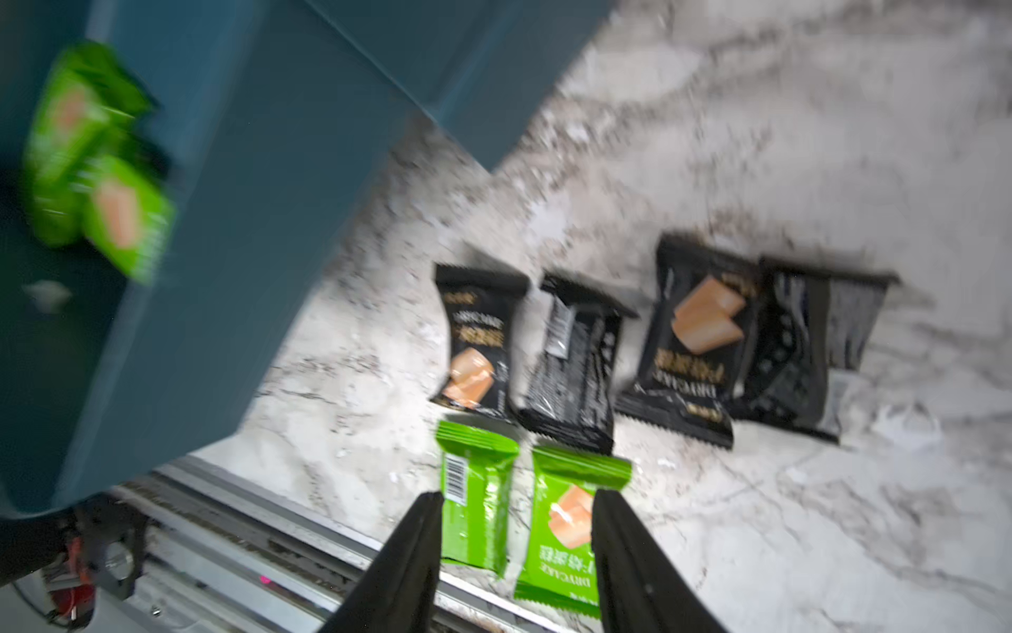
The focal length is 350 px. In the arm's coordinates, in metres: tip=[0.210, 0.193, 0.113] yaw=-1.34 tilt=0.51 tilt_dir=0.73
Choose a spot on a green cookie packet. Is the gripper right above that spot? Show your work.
Green cookie packet: pixel (128, 212)
Going straight down, the gripper lands at: (557, 415)
Error right in the image ≈ -0.183 m
Error up in the image ≈ 0.091 m
Image right, in the arm's axes = (cos(yaw), sin(yaw)) = (cos(-1.34), sin(-1.34)) = (0.229, -0.973)
Image up, in the arm's axes = (-sin(yaw), cos(yaw)) = (0.973, 0.229)
Move = error right × image right + error up × image up = -0.183 × (0.229, -0.973) + 0.091 × (0.973, 0.229) = (0.047, 0.199) m
New position = tip + move = (0.210, 0.193) + (0.047, 0.199) = (0.257, 0.392) m
Length of the move = √(0.047² + 0.199²) = 0.204 m
Lined up (within 0.02 m)? 0.204 ≥ 0.02, so no
